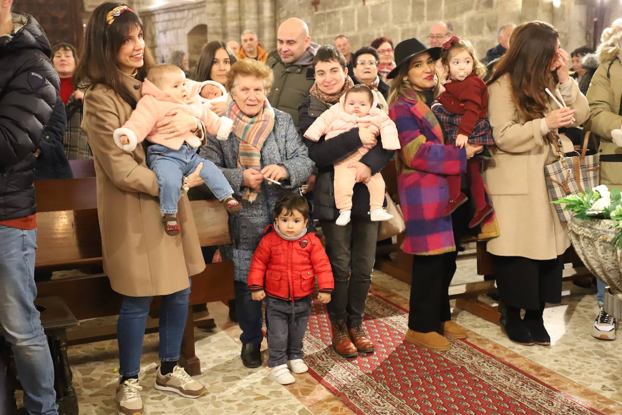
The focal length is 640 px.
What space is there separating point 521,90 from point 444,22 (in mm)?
4258

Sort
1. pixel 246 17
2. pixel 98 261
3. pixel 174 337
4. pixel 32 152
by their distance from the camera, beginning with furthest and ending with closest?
pixel 246 17
pixel 98 261
pixel 174 337
pixel 32 152

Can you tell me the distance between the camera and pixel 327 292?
10.8 ft

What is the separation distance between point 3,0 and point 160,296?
169 cm

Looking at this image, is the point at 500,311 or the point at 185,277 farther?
the point at 500,311

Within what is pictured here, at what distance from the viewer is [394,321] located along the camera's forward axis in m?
4.13

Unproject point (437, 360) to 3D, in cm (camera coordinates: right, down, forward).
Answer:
(70, 84, 353)

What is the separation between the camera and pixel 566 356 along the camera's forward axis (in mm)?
3572

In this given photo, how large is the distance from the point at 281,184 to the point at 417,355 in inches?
48.9

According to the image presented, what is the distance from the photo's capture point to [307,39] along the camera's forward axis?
4375 millimetres

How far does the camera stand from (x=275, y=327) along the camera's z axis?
10.9 feet

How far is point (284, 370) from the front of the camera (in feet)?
10.8

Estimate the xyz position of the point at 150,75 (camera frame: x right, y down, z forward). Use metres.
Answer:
(-0.70, -0.57, 2.78)

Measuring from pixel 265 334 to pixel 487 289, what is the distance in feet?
5.24

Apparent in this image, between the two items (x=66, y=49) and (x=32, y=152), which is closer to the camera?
(x=32, y=152)

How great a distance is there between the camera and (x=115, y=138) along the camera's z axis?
2.64m

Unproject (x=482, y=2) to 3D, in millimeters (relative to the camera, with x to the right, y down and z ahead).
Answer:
(2095, -2510, 7832)

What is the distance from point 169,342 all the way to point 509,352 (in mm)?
1899

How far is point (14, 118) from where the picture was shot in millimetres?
2242

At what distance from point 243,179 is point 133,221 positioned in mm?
659

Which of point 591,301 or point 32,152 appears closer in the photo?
point 32,152

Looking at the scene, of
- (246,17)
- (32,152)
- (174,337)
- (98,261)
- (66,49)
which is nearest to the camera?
(32,152)

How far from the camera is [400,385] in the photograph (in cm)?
324
